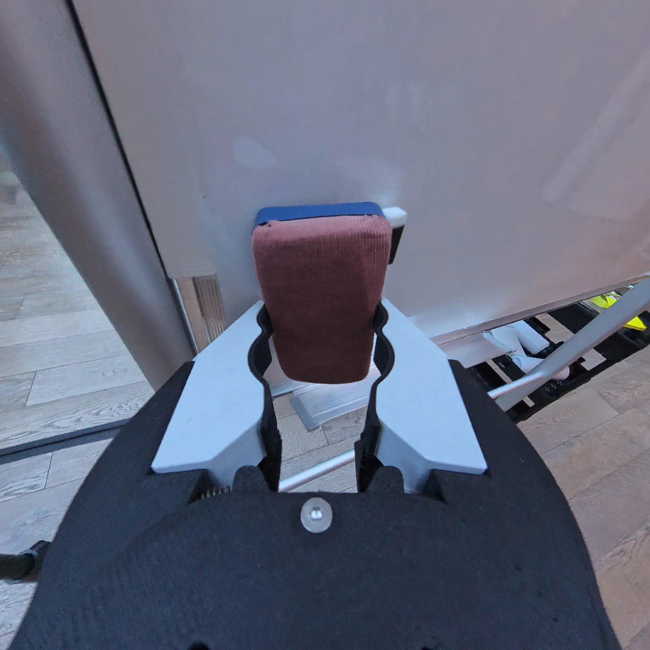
the spot at pixel (486, 374) vs the spot at pixel (338, 229) closest ... spot at pixel (338, 229)
the spot at pixel (18, 226) depth (centimeters) ... 169.7
camera depth of the spot at pixel (632, 161) (centimeters) ... 19.0
measured distance the spot at pixel (632, 161) to the spot at pixel (583, 607) (centimeters) ... 27.7
camera range to the spot at pixel (583, 607) (centimeters) ... 4.3
camera proximity the spot at pixel (345, 220) vs the spot at pixel (35, 152) ... spot at pixel (35, 152)
